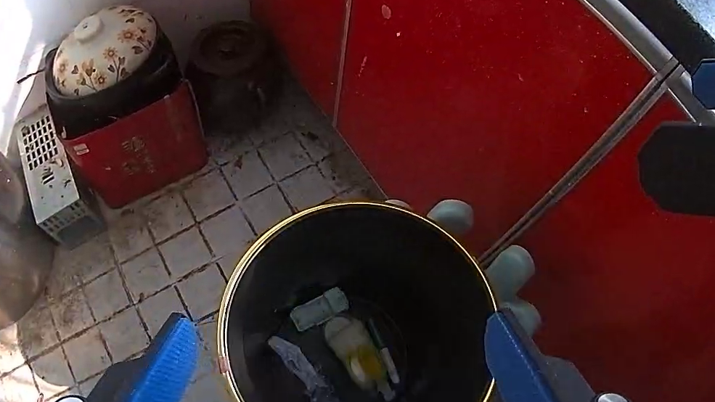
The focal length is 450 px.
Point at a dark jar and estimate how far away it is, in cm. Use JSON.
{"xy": [230, 71], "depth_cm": 86.8}
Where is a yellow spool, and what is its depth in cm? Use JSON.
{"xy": [358, 348], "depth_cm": 57.1}
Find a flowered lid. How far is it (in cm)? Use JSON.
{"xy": [106, 52], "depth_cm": 68.6}
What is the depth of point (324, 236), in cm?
45.5
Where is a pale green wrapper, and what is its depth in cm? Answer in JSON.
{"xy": [321, 310], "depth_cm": 59.1}
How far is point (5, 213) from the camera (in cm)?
68.2
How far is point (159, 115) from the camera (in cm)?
77.1
